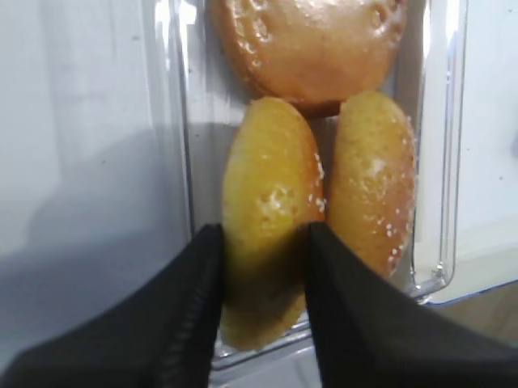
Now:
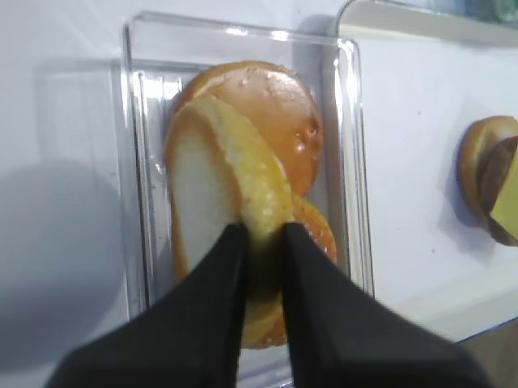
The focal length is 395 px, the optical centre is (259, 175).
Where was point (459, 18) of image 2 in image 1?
out of view
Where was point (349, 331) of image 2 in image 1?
on the gripper
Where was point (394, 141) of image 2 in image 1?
[478, 45]
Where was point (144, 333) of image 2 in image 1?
on the gripper
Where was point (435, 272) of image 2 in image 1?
[500, 207]
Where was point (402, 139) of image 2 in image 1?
[488, 43]
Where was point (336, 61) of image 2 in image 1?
out of view
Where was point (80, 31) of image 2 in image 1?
out of view
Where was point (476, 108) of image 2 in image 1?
out of view
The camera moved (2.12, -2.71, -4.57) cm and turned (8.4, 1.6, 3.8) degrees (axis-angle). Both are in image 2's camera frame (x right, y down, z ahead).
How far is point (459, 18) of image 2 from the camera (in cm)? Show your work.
Match in image 1: out of view, so can't triangulate
Depth ≈ 30.3 cm
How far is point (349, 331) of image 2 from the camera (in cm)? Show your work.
Match in image 1: it moves with the camera, so can't triangulate
Depth ≈ 6.3 cm
